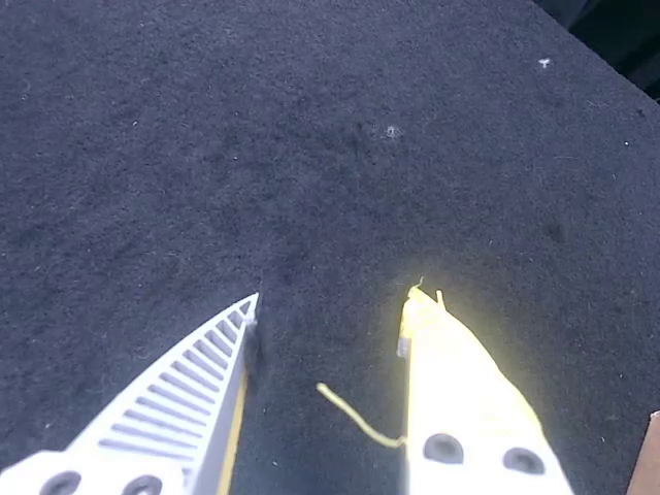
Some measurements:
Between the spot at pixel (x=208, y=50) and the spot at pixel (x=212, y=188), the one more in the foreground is the spot at pixel (x=212, y=188).
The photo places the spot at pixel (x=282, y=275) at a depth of 19.2 cm.
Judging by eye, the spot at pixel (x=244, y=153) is 21.5 cm from the camera.
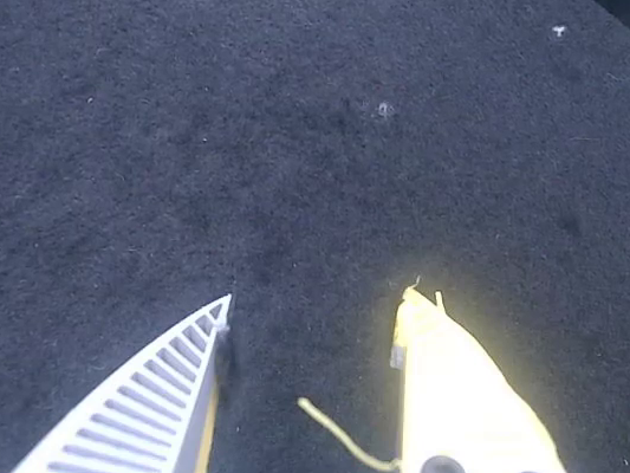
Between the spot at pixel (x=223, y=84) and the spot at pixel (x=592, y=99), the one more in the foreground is the spot at pixel (x=223, y=84).
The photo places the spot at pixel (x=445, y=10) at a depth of 30.0 cm.
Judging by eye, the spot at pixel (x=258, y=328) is 18.2 cm from the camera.
